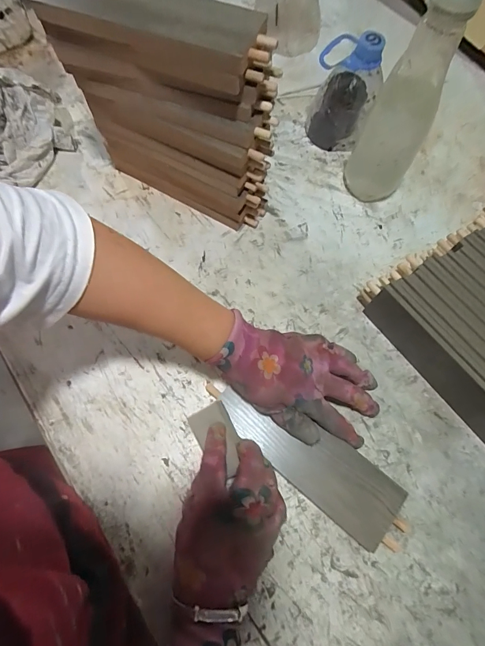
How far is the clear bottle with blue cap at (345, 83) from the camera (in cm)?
45.6
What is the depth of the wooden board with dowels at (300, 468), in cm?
35.3
